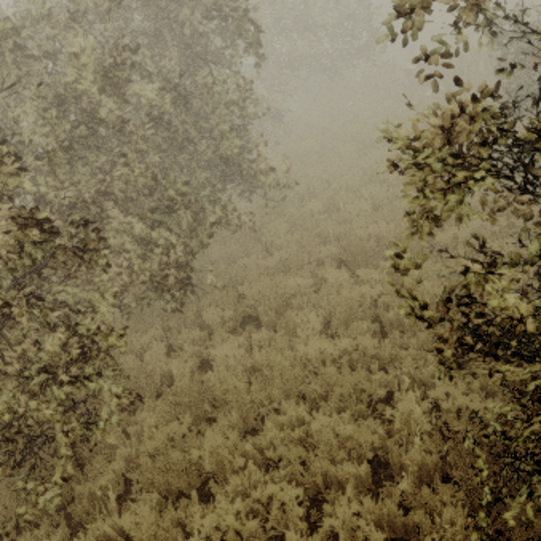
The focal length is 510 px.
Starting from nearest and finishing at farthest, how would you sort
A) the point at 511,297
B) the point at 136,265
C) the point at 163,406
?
the point at 511,297 → the point at 163,406 → the point at 136,265

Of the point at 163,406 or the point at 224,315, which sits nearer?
the point at 163,406

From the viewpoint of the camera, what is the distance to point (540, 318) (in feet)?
9.74

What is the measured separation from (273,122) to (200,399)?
15.9m

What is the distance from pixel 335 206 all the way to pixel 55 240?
849cm

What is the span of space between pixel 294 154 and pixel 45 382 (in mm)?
14203

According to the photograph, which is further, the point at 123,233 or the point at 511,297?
the point at 123,233

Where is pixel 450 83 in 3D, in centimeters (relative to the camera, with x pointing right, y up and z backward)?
(756, 791, -2361)

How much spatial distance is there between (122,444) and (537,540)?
435 cm

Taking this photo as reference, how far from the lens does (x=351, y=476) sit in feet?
15.4

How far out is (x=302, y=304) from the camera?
26.9 feet

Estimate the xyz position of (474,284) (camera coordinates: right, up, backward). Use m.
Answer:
(0.90, -0.07, -2.43)

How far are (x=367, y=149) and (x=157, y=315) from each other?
9.99m

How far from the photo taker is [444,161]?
2.50 m

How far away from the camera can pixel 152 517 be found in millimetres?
4481

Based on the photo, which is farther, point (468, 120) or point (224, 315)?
point (224, 315)

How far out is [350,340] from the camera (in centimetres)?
654

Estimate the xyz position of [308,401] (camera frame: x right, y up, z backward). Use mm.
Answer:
(422, -1528, -5924)

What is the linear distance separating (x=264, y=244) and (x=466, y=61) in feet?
55.8

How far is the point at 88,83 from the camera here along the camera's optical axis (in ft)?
20.0

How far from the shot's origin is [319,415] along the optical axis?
17.0 feet

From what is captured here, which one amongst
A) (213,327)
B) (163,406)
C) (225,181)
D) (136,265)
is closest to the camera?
(163,406)

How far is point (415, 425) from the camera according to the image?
5.09m
